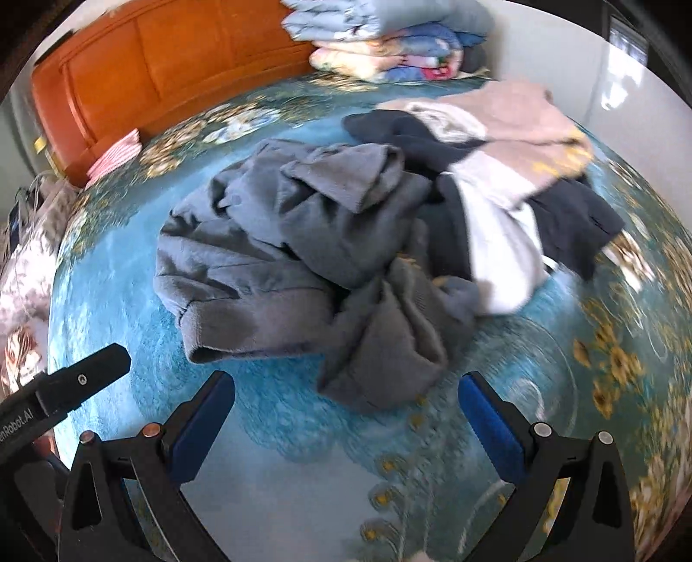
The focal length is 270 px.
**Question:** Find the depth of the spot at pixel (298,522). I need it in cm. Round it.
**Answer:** 14 centimeters.

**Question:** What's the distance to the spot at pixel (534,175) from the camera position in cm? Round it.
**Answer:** 21 centimeters.

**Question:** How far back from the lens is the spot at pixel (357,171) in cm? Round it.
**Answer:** 21 centimeters.

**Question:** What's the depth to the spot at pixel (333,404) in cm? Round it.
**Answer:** 19 centimeters.

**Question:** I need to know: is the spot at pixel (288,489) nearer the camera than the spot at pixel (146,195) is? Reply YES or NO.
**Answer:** YES.

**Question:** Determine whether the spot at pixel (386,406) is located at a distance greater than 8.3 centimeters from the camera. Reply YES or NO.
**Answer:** YES.

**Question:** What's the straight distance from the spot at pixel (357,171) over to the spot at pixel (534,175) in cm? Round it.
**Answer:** 19 centimeters.

